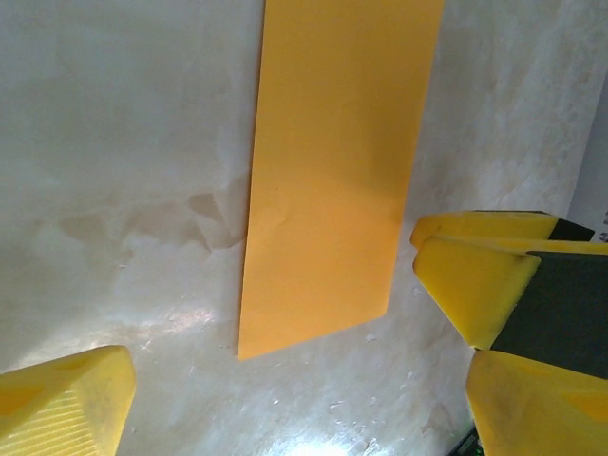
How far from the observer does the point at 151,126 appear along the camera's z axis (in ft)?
0.350

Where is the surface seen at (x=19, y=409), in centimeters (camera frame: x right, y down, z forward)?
(-4.7, 3.0, 6.3)

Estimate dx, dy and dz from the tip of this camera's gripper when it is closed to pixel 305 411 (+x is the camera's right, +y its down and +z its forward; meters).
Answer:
(0.003, 0.060, 0.101)

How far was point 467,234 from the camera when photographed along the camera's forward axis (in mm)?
176

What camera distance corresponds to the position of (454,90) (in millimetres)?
224

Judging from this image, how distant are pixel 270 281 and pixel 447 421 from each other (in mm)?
324

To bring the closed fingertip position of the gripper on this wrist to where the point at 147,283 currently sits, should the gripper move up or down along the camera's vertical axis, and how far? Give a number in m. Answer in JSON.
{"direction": "up", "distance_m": 0.018}

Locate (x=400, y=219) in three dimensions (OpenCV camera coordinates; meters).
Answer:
(0.059, -0.006, 0.215)

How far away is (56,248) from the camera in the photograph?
97mm

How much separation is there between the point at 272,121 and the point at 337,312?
10.4cm

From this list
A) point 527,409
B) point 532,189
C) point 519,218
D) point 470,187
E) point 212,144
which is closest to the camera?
point 527,409

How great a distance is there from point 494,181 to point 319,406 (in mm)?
226

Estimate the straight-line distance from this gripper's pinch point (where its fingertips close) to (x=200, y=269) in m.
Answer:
0.054

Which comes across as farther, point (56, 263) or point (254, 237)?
point (254, 237)

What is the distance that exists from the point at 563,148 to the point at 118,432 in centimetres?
52.6

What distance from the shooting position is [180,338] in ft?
0.429

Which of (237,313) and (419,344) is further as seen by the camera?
(419,344)

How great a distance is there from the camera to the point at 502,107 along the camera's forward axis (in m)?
0.281

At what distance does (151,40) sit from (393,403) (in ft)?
0.883

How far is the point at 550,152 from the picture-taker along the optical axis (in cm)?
40.4

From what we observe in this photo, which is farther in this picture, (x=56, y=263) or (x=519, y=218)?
(x=519, y=218)

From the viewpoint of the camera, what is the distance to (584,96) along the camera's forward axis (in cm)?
45.2

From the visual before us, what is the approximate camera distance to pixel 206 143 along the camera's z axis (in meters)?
0.120

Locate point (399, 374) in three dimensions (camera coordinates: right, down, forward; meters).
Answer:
(0.073, 0.103, 0.266)

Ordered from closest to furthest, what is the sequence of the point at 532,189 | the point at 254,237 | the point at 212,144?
the point at 212,144, the point at 254,237, the point at 532,189

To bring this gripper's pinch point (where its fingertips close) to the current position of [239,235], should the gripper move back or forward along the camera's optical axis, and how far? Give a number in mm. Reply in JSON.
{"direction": "forward", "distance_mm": 44}

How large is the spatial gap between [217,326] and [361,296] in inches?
3.63
